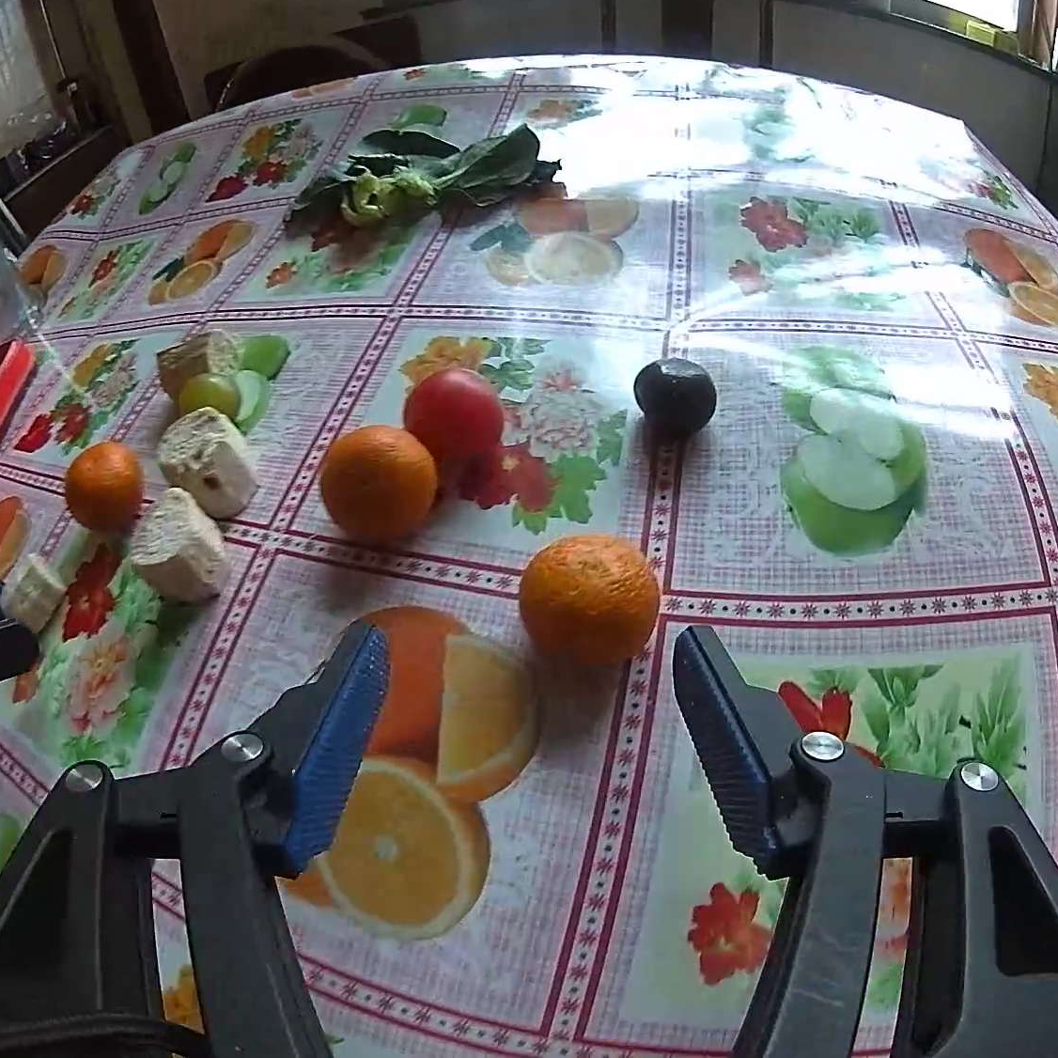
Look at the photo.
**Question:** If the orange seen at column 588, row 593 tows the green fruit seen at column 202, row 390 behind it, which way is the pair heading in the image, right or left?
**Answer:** right

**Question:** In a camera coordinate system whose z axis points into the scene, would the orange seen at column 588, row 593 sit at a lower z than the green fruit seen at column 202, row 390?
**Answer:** yes

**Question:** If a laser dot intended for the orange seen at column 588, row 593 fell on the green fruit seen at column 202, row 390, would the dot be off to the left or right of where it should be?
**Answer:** left

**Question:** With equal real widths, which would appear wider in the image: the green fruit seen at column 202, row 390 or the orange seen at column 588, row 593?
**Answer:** the orange

